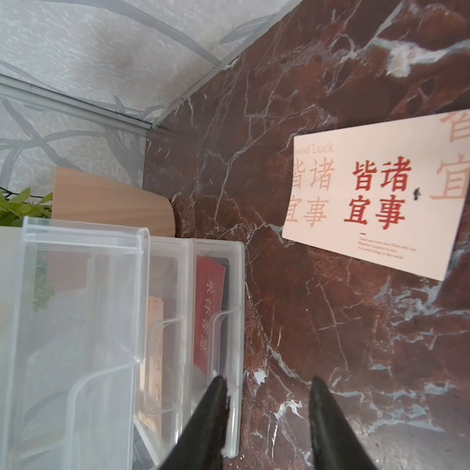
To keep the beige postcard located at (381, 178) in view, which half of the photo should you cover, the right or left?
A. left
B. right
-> A
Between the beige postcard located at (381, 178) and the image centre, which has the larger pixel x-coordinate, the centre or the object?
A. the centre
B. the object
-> B
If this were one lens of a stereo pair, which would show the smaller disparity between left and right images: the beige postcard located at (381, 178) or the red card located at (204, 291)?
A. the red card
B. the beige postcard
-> A
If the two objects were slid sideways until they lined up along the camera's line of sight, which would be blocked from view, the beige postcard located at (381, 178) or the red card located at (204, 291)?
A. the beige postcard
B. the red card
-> B
